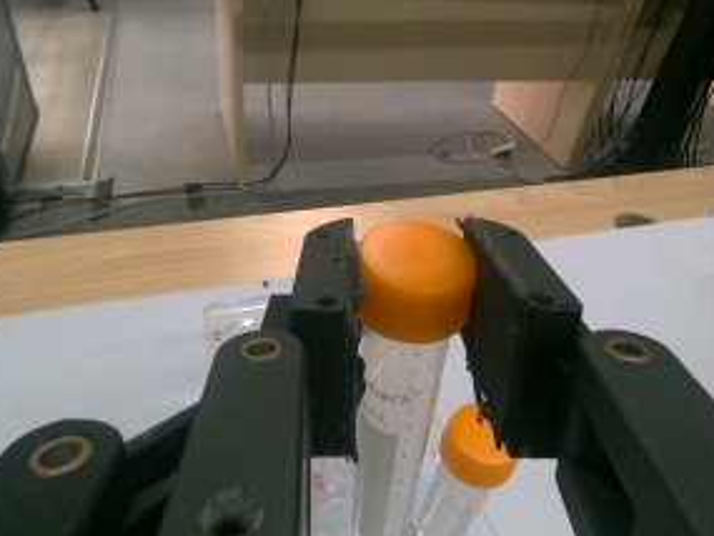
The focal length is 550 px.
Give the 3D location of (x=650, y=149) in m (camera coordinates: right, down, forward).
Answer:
(0.779, -0.317, 1.440)

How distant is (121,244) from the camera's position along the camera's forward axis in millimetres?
404

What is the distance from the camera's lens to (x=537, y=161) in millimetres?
1938

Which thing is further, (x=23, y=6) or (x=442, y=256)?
(x=23, y=6)

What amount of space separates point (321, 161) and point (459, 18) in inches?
23.98

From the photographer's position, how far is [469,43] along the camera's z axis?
4.921 ft

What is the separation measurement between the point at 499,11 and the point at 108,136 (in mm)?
1292

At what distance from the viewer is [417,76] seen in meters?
1.526

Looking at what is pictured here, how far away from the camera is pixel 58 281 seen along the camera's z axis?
36.8 cm

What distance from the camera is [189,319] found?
328 mm

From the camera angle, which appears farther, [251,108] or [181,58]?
[181,58]

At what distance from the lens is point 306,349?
78 mm

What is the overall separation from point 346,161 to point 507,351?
1.761m

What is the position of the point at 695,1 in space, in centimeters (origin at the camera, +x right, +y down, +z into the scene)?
(79.1, -62.4, 125.6)

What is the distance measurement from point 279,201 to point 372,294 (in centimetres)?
152.0

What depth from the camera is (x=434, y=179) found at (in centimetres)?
177.3

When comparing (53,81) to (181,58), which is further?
(181,58)
